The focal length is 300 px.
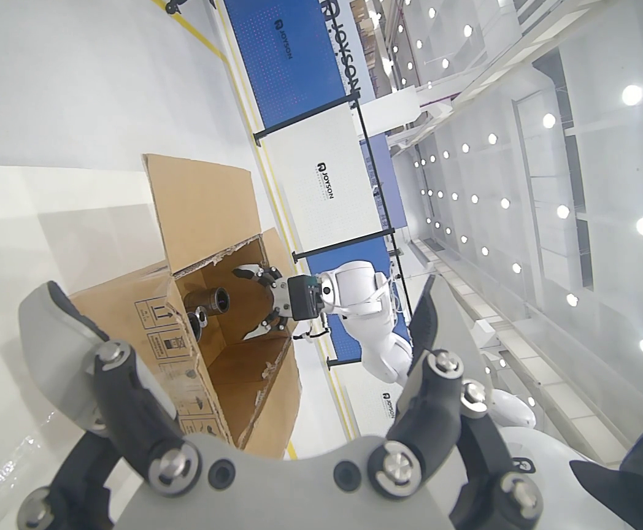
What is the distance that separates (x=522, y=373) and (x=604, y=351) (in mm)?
1422

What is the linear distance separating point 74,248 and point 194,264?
0.172m

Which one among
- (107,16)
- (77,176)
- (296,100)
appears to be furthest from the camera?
(296,100)

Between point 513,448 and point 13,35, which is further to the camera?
point 13,35

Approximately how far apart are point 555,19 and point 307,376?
5150 mm

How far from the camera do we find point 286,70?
9.658 ft

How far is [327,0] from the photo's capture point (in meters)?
2.746

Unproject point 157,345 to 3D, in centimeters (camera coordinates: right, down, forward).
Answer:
(-17.3, 8.6, 29.2)

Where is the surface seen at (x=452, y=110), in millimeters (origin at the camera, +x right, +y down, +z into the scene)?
(2535, -2988, 5909)

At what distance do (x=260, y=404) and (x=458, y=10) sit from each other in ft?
23.174

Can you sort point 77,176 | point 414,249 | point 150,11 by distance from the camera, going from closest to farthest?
1. point 77,176
2. point 150,11
3. point 414,249

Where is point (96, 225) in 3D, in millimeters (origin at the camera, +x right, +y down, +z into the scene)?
(-321, -57, 381)

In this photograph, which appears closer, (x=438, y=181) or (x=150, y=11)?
(x=150, y=11)

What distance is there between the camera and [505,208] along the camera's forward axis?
6.080 m

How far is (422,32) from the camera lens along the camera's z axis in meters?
6.323

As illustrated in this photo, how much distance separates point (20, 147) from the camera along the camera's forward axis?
0.808m

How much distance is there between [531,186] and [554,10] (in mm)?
2626

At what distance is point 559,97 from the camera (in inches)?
172.75

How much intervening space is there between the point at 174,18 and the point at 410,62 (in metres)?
6.175

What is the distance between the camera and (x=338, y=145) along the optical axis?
3.054 meters

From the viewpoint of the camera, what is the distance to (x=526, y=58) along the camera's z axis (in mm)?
4529

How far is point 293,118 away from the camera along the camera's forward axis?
10.051 ft

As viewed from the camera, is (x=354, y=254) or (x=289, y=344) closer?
(x=289, y=344)
